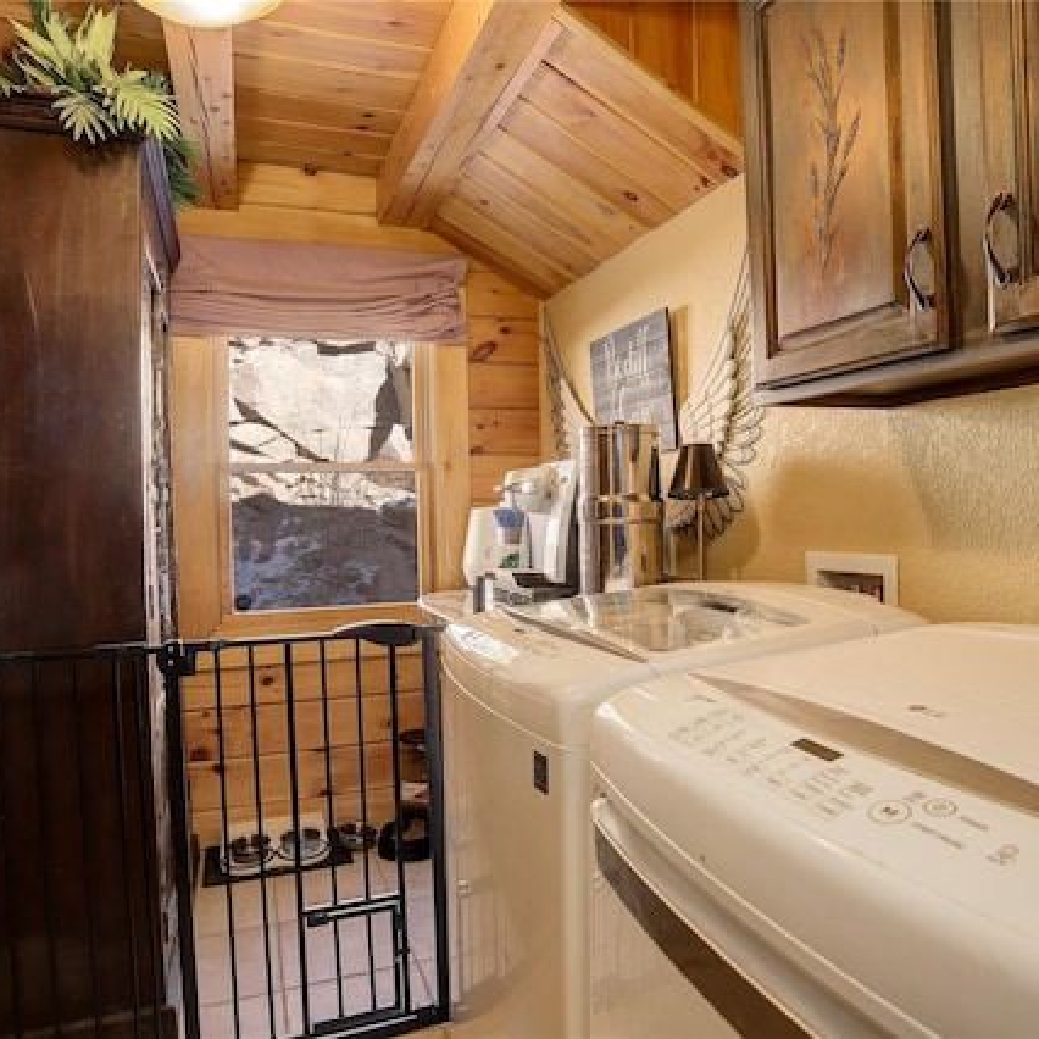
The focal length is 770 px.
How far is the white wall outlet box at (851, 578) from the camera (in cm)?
157.8
